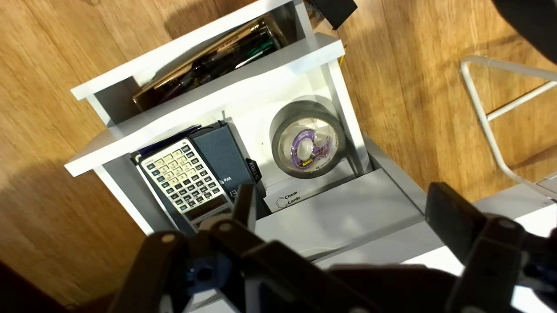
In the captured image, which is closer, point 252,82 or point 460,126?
point 252,82

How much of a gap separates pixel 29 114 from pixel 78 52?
232 mm

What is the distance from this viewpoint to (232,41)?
467 millimetres

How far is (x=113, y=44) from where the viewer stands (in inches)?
32.07

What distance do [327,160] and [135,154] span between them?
0.818ft

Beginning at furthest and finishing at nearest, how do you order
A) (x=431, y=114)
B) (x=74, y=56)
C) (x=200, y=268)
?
(x=431, y=114) > (x=74, y=56) > (x=200, y=268)

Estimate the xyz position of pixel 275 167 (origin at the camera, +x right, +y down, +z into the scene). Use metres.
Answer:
(-0.007, 0.013, 0.465)

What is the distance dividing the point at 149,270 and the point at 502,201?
28.0cm

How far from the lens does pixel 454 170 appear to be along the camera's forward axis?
111.5 centimetres

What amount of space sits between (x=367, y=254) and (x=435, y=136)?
899 millimetres

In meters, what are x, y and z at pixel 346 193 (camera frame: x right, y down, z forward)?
(0.077, 0.041, 0.371)

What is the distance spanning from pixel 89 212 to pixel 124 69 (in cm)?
79.1

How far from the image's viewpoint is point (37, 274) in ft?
3.650

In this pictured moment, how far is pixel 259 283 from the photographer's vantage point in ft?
0.310

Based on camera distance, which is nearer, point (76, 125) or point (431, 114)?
point (76, 125)

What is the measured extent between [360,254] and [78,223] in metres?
1.057

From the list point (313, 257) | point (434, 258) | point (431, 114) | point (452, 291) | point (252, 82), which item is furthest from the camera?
point (431, 114)

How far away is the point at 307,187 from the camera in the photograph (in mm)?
442

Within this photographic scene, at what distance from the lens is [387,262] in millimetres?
255

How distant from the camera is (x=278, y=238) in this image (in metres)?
0.351

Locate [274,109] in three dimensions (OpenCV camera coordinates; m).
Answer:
(-0.008, -0.067, 0.438)

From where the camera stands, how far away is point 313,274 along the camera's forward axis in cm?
8.4

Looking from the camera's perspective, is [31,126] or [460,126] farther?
[460,126]
